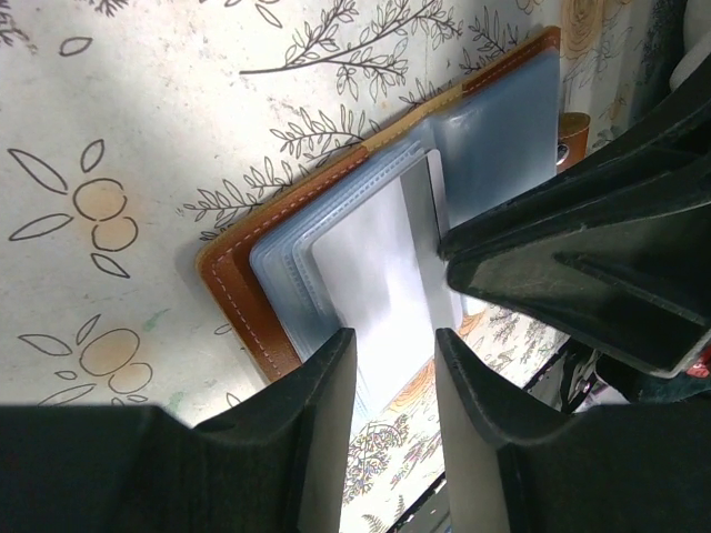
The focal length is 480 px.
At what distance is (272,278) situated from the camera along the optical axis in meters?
0.13

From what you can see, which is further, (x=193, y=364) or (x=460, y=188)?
(x=460, y=188)

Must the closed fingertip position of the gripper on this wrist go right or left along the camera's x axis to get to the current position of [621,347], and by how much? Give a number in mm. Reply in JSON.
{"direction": "right", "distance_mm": 73}

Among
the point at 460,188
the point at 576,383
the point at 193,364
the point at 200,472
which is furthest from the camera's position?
the point at 576,383

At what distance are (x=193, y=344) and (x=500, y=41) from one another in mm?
142

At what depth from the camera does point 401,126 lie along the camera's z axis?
0.15 m

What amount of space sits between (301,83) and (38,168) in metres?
0.06

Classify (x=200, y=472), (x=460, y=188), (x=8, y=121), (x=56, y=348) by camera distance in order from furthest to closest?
(x=460, y=188), (x=56, y=348), (x=8, y=121), (x=200, y=472)

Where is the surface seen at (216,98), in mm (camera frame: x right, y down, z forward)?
(-30, -37, 109)

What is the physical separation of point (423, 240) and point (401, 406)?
93 millimetres

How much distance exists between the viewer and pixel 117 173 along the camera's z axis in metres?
0.10

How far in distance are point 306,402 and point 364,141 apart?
3.27 inches

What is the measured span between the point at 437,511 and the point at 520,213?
0.23 meters

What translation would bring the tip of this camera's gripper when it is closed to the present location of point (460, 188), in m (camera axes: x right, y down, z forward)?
(0.024, -0.048, 0.016)

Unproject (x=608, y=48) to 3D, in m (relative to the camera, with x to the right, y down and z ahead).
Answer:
(0.121, -0.105, 0.218)

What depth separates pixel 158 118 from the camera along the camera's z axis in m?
0.10

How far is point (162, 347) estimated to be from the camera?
4.93 inches

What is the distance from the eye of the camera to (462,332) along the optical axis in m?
0.23

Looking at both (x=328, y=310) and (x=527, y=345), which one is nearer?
(x=328, y=310)

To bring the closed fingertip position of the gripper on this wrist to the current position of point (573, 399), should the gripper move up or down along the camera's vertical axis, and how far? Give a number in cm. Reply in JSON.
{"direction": "down", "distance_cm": 9.1}

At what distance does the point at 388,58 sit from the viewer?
13.6 centimetres

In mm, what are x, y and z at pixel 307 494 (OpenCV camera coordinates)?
(-7, 36, 75)

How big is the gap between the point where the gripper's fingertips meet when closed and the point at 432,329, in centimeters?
4.3

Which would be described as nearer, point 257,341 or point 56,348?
point 56,348

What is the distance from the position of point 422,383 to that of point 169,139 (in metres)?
0.16

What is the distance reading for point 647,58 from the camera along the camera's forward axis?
0.25m

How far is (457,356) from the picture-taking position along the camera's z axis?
0.11 m
